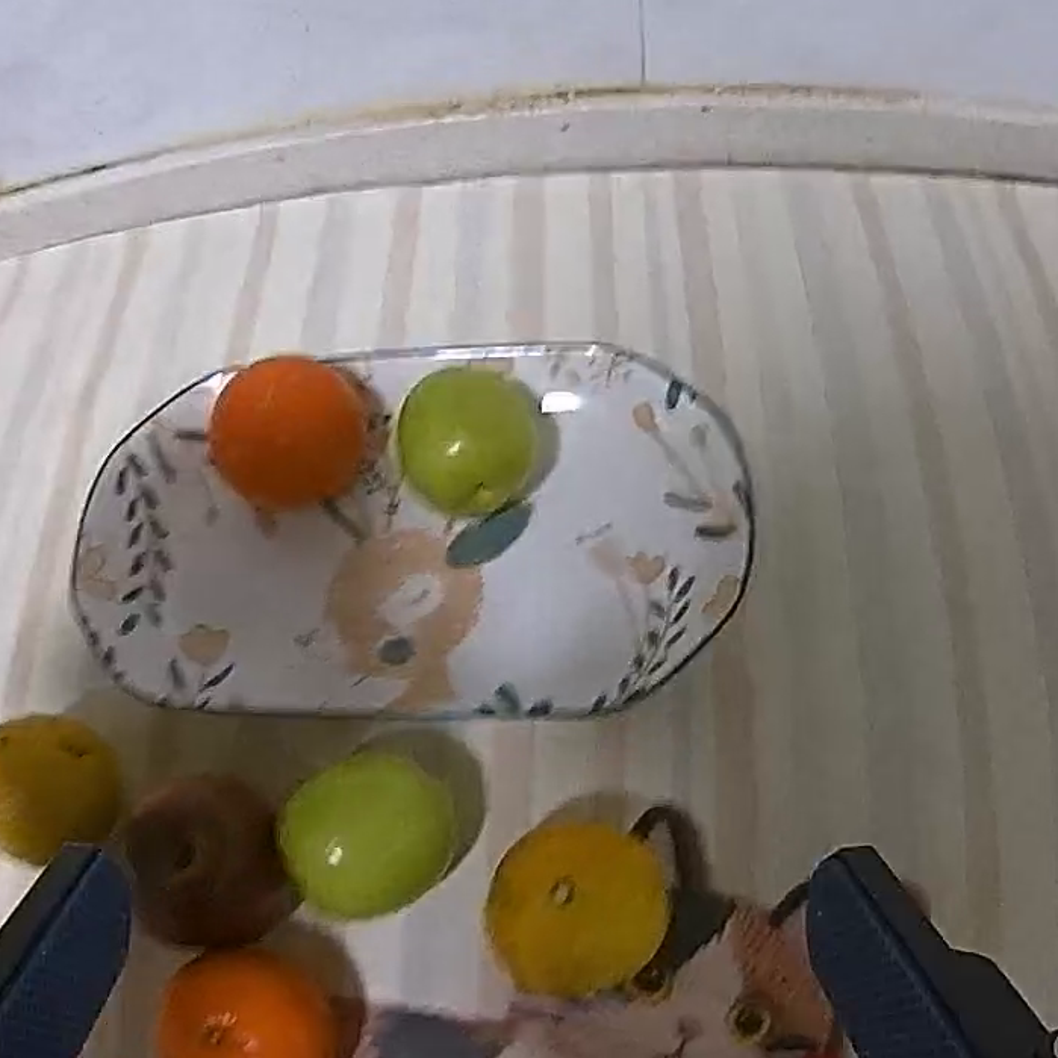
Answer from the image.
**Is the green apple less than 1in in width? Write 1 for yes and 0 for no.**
0

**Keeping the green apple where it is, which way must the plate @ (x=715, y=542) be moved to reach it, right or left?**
left

